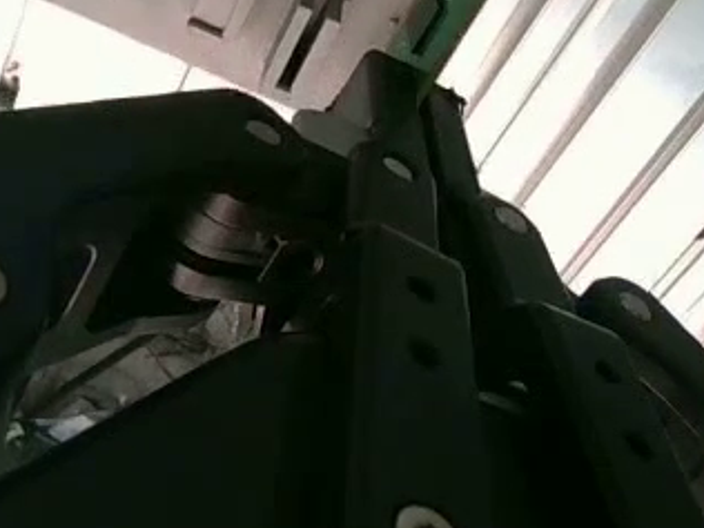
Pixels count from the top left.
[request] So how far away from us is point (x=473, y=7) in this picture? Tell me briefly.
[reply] It's about 159 millimeters away.
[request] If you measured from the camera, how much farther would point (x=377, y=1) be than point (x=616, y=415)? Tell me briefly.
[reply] Depth difference is 208 millimeters.
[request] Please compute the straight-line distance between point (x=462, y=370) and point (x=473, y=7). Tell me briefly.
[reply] approx 93 millimeters
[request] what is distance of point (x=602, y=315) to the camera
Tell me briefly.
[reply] 123 millimeters from the camera.
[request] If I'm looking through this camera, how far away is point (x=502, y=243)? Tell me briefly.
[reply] It's 124 millimeters away.
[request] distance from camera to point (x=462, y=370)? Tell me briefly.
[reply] It's about 88 millimeters away.
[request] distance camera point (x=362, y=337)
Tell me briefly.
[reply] It's roughly 85 millimeters from the lens.
